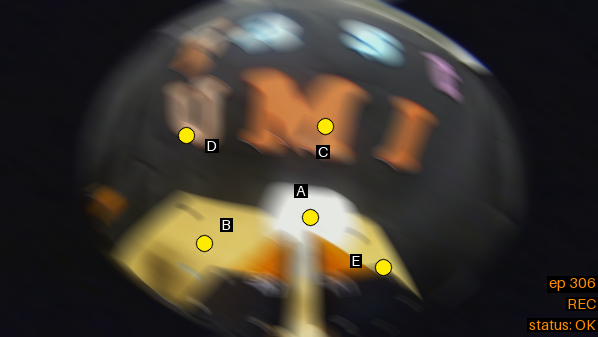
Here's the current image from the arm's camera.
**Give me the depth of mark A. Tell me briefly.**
About 12.7 inches.

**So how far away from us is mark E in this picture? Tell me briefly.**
That's 16.0 inches.

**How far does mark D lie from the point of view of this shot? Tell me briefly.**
20.5 inches or so.

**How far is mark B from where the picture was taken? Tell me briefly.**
Around 18.1 inches.

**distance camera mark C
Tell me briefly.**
It's about 18.9 inches away.

